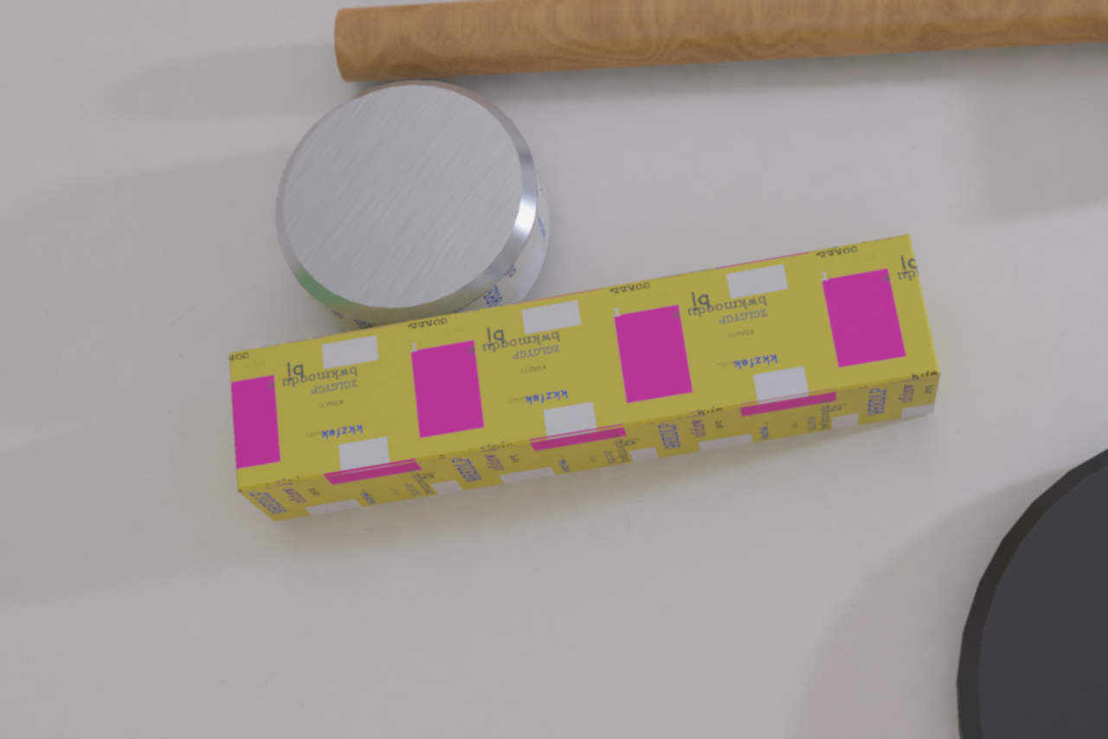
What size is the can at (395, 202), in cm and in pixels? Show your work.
Physical size ~ 8.5 cm
Endpoints: (275, 223), (539, 177)
Size in pixels = sqrt((539 - 275)**2 + (223 - 177)**2) = 268 px
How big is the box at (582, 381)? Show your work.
Physical size ~ 20.9 cm
Endpoints: (235, 442), (928, 322)
Size in pixels = sqrt((928 - 235)**2 + (442 - 322)**2) = 703 px
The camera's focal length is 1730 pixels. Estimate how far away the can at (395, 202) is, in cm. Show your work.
Distance = focal length * physical size / size in pixels = 1730 * 8.5 / 268 = 54.9 cm
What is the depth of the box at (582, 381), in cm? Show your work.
Distance = focal length * physical size / size in pixels = 1730 * 20.9 / 703 = 51.4 cm
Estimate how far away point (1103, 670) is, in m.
0.480
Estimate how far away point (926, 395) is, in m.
0.513
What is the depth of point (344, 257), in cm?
53.8
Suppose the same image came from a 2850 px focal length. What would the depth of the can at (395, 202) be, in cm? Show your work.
Distance = focal length * physical size / size in pixels = 2850 * 8.5 / 268 = 90.4 cm
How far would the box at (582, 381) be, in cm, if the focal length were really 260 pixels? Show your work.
Distance = focal length * physical size / size in pixels = 260 * 20.9 / 703 = 7.7 cm
